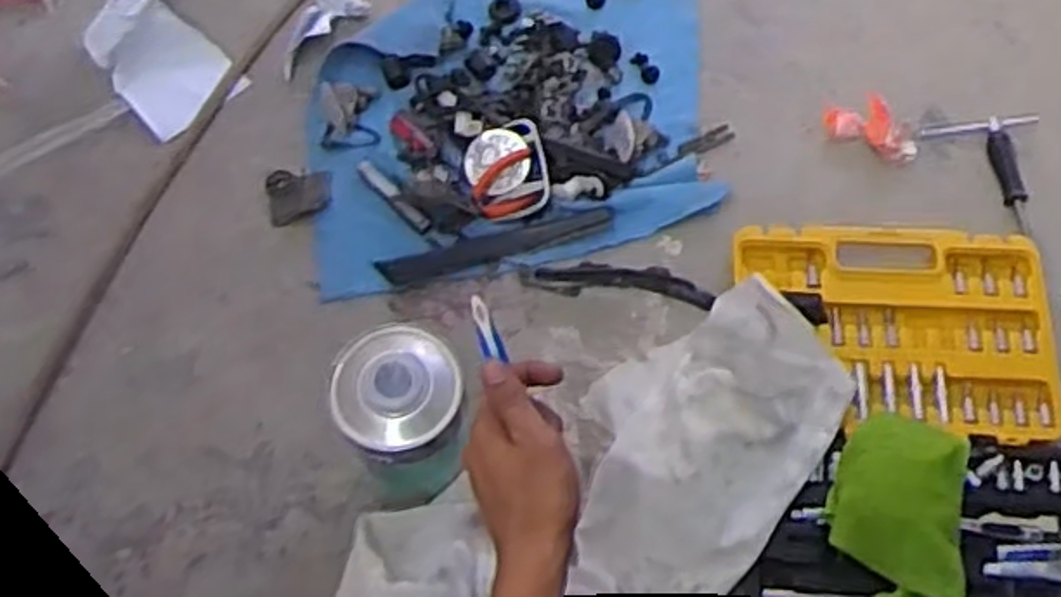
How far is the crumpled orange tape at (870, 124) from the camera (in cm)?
105.2
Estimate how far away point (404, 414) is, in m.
0.817
